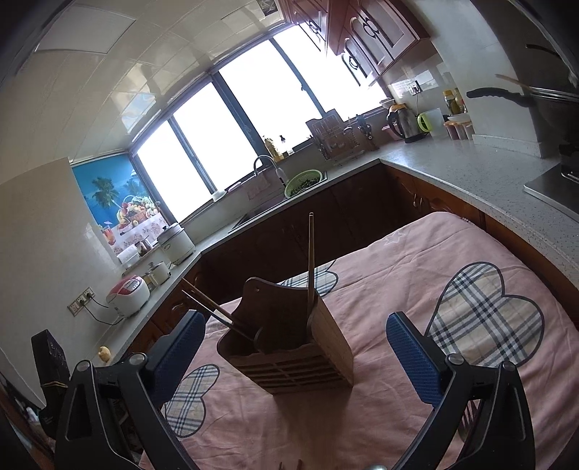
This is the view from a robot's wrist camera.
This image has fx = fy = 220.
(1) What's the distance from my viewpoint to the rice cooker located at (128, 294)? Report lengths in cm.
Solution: About 113.9 cm from the camera.
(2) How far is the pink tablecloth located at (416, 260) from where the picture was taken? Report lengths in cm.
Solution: 39.4 cm from the camera.
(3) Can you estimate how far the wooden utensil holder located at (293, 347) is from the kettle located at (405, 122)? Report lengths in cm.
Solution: 163.7 cm or so.
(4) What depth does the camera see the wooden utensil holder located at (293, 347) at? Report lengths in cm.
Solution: 25.6 cm or so.
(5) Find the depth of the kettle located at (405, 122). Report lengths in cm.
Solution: That's 126.2 cm.
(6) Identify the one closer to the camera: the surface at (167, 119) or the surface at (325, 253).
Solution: The surface at (325, 253), by the look of it.
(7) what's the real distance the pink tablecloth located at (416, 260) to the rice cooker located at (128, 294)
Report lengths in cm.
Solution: roughly 154.1 cm
